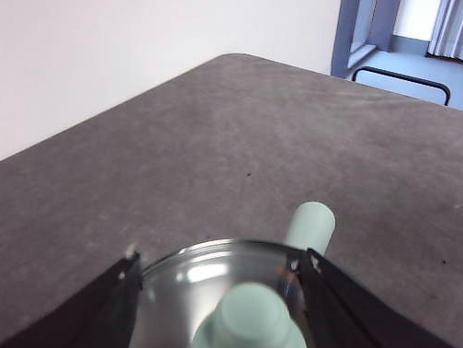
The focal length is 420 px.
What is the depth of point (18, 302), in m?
0.388
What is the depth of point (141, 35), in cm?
69.8
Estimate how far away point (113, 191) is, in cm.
52.0
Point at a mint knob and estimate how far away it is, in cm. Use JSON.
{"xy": [249, 342], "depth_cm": 16.0}
